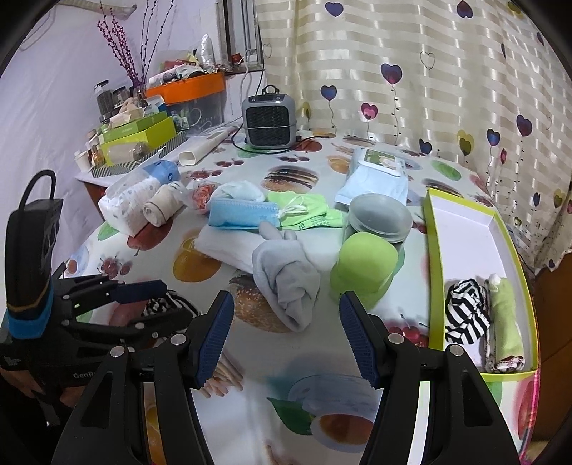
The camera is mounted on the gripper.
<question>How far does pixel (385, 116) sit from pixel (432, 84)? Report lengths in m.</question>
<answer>0.182</answer>
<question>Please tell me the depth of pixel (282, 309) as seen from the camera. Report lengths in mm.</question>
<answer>175</answer>
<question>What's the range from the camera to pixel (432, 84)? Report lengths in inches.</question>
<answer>14.5</answer>
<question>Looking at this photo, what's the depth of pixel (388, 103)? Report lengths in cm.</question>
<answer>48.7</answer>
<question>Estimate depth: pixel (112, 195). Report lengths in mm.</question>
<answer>258</answer>
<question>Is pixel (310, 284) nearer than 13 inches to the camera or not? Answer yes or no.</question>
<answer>yes</answer>
